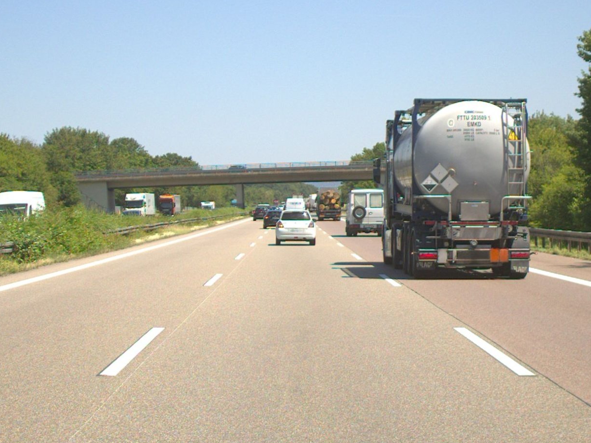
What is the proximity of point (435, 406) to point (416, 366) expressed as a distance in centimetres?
322

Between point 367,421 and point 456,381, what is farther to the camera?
point 456,381

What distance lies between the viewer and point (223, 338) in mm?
19220

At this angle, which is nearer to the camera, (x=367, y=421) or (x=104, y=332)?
(x=367, y=421)

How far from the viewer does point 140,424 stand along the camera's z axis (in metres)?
11.6

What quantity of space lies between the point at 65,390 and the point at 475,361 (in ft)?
14.9

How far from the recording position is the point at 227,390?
13836 mm

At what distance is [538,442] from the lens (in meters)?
10.9

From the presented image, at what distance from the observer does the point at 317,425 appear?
11.6m

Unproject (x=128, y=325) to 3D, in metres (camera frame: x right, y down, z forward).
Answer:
(-2.11, 1.30, 20.89)

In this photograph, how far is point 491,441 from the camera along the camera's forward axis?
10.8m

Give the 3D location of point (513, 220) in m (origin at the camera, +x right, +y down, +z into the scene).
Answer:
(4.54, -0.03, 34.55)

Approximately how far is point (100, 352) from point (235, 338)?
7.78ft

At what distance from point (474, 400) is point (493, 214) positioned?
71.2ft

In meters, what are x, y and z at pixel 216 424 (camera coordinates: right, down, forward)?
(-0.55, 1.41, 11.58)

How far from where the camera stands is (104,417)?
11.9 meters

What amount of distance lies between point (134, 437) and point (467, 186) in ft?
78.8

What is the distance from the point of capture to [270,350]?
17720mm

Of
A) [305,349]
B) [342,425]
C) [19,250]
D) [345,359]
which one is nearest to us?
[342,425]

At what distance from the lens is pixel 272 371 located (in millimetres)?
15396

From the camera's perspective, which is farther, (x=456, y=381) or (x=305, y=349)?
(x=305, y=349)

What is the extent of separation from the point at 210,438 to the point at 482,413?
2.39 m

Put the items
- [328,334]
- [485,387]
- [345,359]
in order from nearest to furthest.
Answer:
[485,387] → [345,359] → [328,334]
